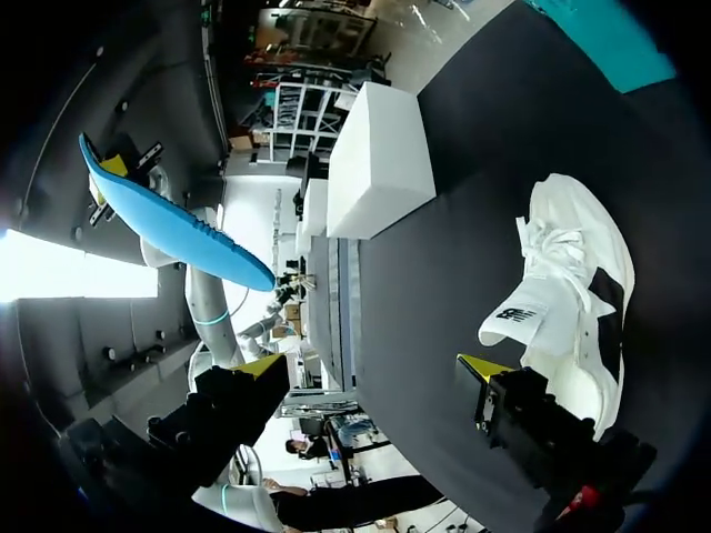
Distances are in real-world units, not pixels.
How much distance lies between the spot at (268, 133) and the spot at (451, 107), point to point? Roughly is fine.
approx. 435 centimetres
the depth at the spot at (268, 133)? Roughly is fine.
approx. 345 centimetres
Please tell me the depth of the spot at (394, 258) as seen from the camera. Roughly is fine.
approx. 61 centimetres
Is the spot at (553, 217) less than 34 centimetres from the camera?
yes
